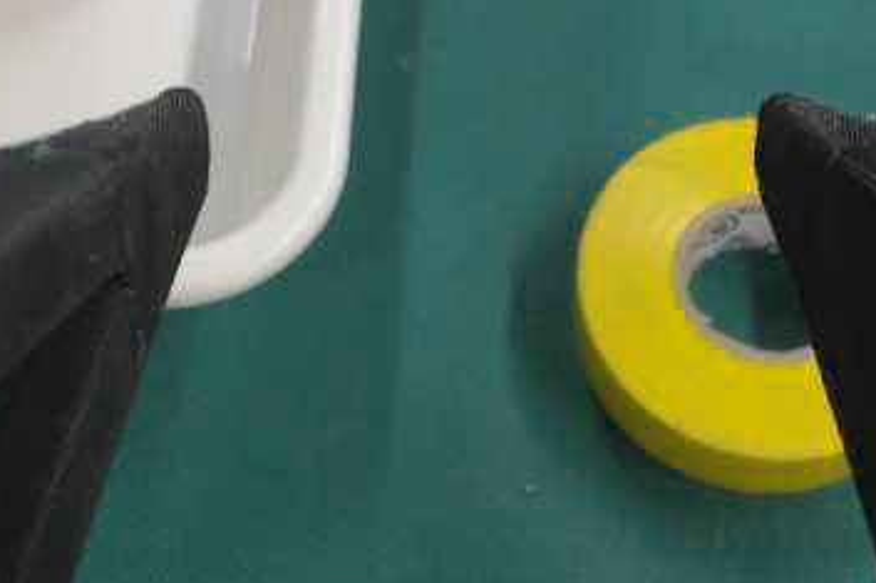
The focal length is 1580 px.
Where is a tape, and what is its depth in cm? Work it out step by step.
Position in the image: (730, 413)
Opposite edges: (643, 152), (736, 489)
Apparent span = sqrt((736 - 643)^2 + (489 - 152)^2) = 350 px
True span: about 6.9 cm
Depth = focal length * true span / apparent span = 1580 * 6.9 / 350 = 31.1 cm
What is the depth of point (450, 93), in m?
0.357
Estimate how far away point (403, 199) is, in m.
0.342
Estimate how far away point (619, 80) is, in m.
0.359
